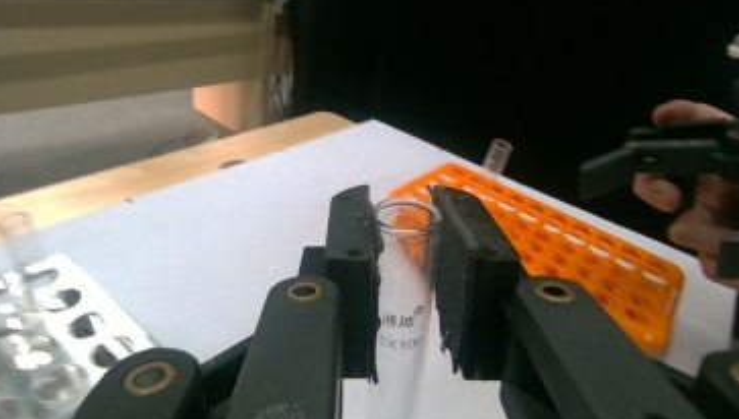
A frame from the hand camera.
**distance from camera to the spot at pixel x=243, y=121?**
6.8 ft

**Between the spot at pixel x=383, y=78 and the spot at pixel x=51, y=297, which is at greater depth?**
the spot at pixel x=383, y=78

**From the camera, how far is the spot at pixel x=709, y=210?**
1.0 ft

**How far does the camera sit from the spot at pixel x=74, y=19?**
4.3 ft

